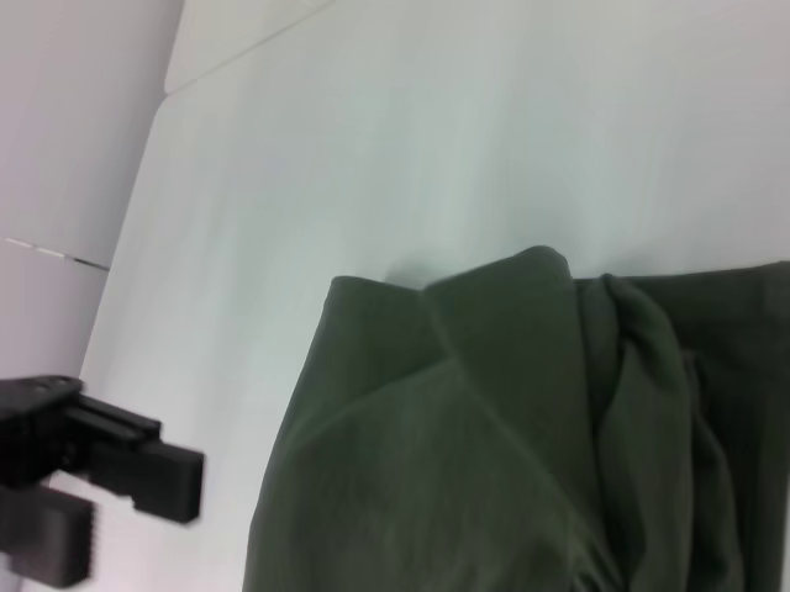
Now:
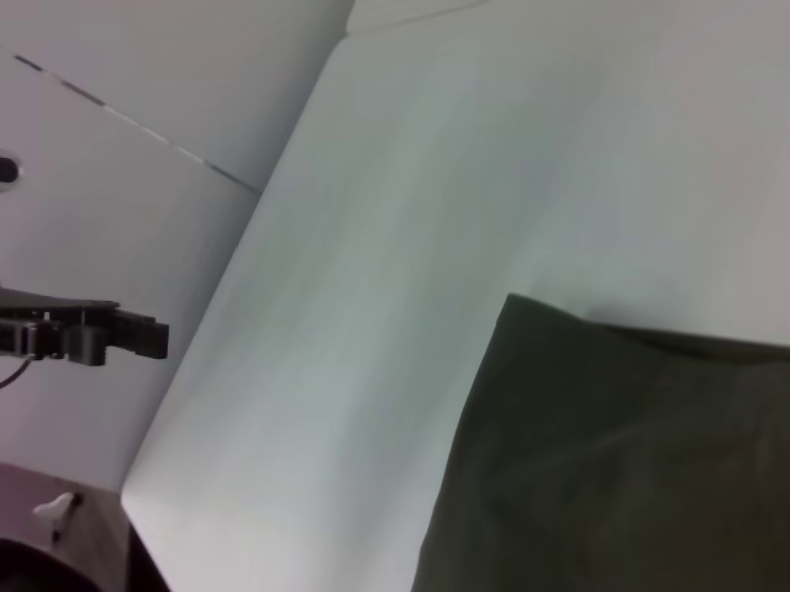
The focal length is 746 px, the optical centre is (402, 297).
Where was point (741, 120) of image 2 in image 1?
[499, 88]
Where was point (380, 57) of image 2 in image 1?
[197, 108]
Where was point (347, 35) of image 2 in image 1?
[167, 94]
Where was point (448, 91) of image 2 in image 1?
[259, 126]
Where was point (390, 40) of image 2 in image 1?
[204, 90]
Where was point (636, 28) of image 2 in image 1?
[403, 26]
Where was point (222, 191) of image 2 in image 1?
[69, 275]
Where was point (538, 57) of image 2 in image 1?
[329, 73]
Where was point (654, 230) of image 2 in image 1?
[445, 210]
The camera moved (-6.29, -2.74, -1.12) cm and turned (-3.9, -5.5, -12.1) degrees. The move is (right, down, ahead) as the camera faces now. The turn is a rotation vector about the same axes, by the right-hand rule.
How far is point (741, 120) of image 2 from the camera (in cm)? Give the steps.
In image 1: (499, 88)
Lens distortion: small
With the camera's turn undone = (499, 88) rotated by (3.9, 5.5, 12.1) degrees = (625, 62)
Shift in x = 625 - 741 = -116 px
Pixels from centre = 625 - 402 = 223 px
Depth = (focal length * move right - pixels from centre * move ahead) / shift = (746 * (-6.29) - 223 * (-1.12)) / (-116) = (-4692.34 - (-249.76)) / (-116) = -4442.58 / (-116) = 38.3 cm
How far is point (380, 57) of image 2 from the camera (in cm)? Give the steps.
In image 1: (197, 108)
Lens distortion: small
With the camera's turn undone = (197, 108) rotated by (3.9, 5.5, 12.1) degrees = (317, 26)
Shift in x = 317 - 380 = -63 px
Pixels from centre = 317 - 402 = -85 px
Depth = (focal length * move right - pixels from centre * move ahead) / shift = (746 * (-6.29) - (-85) * (-1.12)) / (-63) = (-4692.34 - 95.2) / (-63) = -4787.54 / (-63) = 76.0 cm
